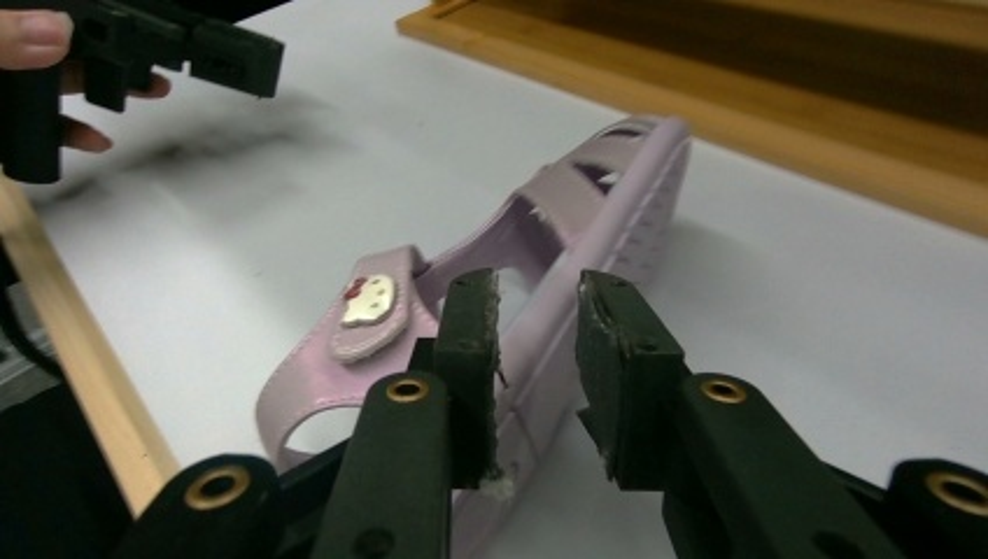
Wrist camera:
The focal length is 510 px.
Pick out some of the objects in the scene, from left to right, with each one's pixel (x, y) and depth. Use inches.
pink sandal: [609, 203], 5.3 in
wooden tray: [884, 101], 10.3 in

